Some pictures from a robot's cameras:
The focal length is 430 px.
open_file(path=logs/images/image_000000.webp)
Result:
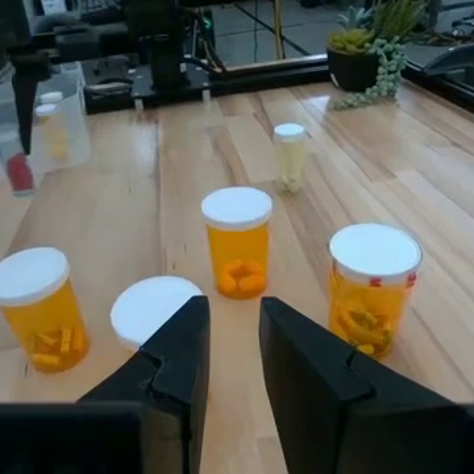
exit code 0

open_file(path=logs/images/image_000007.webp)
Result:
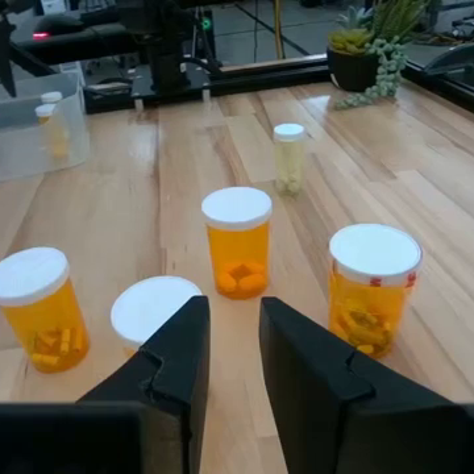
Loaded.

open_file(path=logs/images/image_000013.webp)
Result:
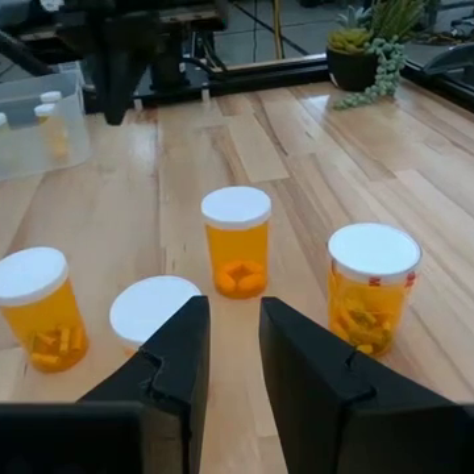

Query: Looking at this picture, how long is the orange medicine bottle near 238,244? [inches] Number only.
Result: 3.0
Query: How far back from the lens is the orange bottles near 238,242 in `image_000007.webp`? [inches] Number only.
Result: 10.7
